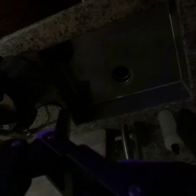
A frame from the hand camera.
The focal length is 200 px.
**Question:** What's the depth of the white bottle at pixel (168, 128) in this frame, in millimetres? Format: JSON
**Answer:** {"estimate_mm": 807}

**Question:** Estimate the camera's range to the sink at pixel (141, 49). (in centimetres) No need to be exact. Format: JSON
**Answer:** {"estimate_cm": 90}

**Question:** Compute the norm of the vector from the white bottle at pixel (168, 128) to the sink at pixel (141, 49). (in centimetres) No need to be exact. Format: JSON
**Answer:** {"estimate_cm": 36}

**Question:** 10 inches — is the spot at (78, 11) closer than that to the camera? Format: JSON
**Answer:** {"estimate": false}

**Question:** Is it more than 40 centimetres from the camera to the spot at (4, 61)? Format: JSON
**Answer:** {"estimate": true}

